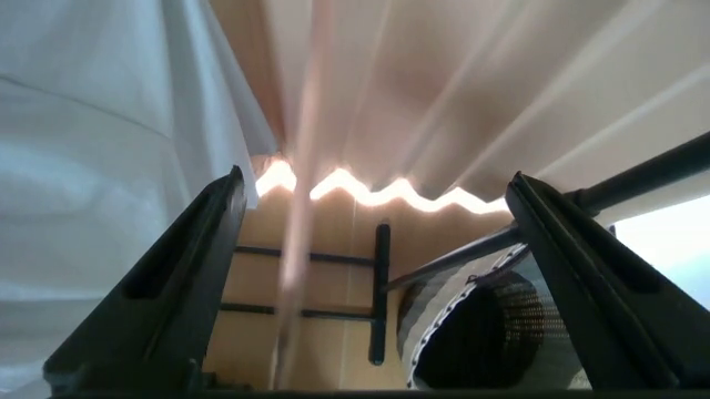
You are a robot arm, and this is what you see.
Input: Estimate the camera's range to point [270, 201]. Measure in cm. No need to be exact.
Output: 101 cm
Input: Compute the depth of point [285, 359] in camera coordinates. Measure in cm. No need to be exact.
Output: 93 cm
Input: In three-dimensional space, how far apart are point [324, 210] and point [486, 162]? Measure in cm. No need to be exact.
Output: 45 cm
